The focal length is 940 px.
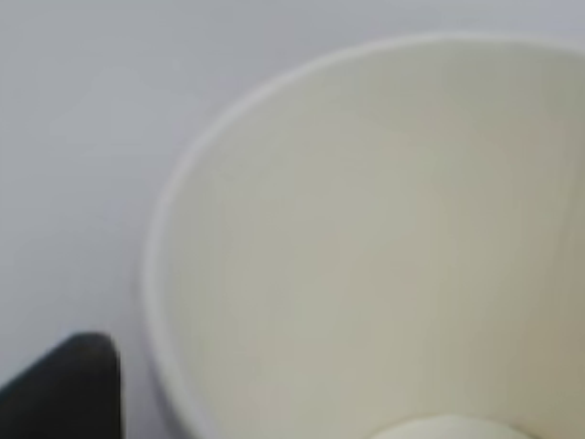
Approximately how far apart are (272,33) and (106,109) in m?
0.049

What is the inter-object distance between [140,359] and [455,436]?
0.184 ft

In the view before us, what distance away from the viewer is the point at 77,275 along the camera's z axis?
18.1 centimetres

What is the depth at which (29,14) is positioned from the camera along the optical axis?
0.247 meters

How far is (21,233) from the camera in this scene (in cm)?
19.0

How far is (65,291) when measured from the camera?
179 mm

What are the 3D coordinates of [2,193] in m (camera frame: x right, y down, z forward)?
(-0.057, -0.006, 0.198)

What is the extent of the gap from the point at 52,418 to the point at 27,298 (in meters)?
0.077

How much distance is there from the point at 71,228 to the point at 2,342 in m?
0.028

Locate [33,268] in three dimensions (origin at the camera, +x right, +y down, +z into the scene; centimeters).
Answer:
(-4.7, 0.9, 18.3)

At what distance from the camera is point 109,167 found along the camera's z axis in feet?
0.667

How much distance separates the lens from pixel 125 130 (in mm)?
212

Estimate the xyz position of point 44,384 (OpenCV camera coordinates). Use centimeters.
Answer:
(-2.6, 1.7, 10.8)

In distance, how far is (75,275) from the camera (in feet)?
0.594

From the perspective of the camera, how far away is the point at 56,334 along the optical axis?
0.172m

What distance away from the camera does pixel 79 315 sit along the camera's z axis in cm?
17.5
